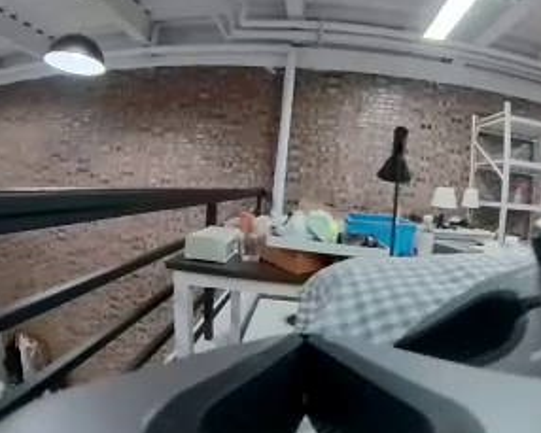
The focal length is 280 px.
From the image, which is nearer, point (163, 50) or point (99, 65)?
point (99, 65)

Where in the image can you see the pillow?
(409, 282)

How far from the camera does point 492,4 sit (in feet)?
5.747

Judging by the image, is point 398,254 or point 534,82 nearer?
point 398,254

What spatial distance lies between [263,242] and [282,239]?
6.63 inches

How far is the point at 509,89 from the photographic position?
254.7cm

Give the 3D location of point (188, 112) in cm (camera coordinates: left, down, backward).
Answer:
(98.1, -121.1, -319.7)

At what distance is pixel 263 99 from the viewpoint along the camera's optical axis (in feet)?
10.031

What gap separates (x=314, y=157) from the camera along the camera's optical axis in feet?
9.857

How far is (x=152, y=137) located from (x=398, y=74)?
9.717 ft

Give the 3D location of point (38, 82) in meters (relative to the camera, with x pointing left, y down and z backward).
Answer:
(3.616, -1.981, -3.530)

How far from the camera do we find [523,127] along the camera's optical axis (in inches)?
86.71

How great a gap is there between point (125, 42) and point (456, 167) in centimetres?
444.4

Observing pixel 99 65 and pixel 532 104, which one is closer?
pixel 99 65

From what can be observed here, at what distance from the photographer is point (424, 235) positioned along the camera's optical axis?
116.4cm

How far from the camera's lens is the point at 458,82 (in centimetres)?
265.8

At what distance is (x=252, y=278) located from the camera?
2.903 ft

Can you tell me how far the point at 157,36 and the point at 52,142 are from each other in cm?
212.7
